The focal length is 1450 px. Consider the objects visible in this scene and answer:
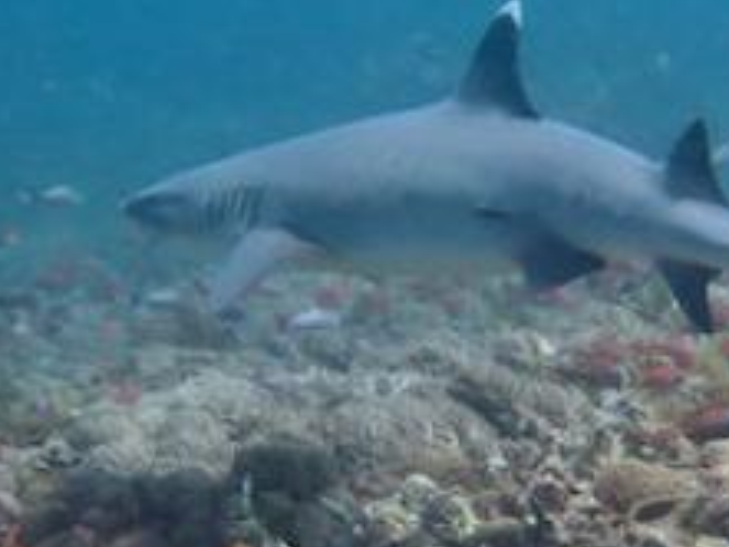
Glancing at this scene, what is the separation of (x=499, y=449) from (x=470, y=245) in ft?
3.58

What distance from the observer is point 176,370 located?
38.8 feet

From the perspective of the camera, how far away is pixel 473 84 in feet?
23.6

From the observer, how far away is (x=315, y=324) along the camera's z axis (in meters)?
12.8

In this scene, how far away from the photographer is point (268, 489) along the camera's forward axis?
6.48 metres

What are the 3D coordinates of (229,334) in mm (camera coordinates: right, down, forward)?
(-1280, 586, 13919)

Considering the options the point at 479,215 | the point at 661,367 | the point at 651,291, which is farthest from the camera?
the point at 651,291

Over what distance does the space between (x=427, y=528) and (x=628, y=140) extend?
111ft

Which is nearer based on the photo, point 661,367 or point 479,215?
point 479,215

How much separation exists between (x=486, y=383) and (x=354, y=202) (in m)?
1.47

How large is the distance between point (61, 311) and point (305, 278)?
2819 mm

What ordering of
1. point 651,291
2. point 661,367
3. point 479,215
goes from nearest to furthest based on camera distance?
point 479,215
point 661,367
point 651,291

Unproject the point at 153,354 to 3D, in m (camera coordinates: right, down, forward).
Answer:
(-1.85, 0.71, 12.84)

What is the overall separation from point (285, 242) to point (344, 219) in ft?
1.02

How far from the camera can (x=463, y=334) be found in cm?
1223

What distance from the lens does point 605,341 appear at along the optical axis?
1010 centimetres

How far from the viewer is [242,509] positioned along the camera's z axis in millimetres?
6230

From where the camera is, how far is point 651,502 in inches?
227

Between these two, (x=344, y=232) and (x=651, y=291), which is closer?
(x=344, y=232)

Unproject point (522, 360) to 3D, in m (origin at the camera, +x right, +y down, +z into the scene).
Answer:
(1.02, 0.56, 9.25)

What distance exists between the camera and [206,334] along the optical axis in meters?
14.1

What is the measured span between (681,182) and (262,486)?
7.61 ft
